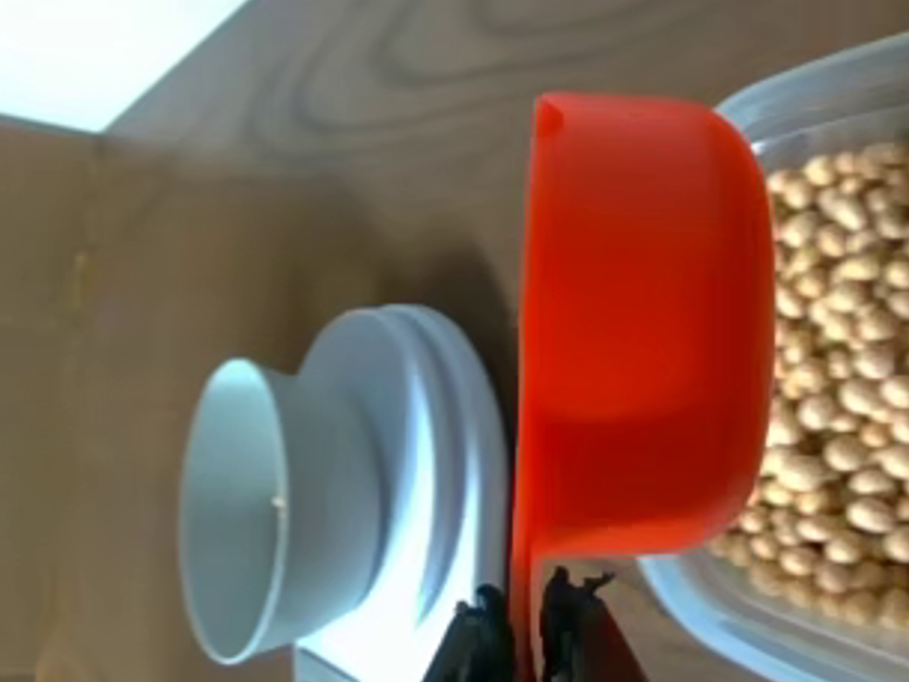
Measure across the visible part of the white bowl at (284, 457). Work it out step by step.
Actual span: about 9.9 cm
Edge pixels: (280, 376), (280, 644)
Span in pixels = 644 - 376 = 268 px
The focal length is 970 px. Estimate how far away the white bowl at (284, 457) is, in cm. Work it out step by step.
Distance = focal length * actual span / span in pixels = 970 * 9.9 / 268 = 35.8 cm
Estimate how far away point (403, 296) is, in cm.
46.1
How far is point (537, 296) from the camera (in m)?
0.097
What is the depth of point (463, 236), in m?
0.422
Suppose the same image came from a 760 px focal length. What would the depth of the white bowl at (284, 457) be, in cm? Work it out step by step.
Distance = focal length * actual span / span in pixels = 760 * 9.9 / 268 = 28.1 cm
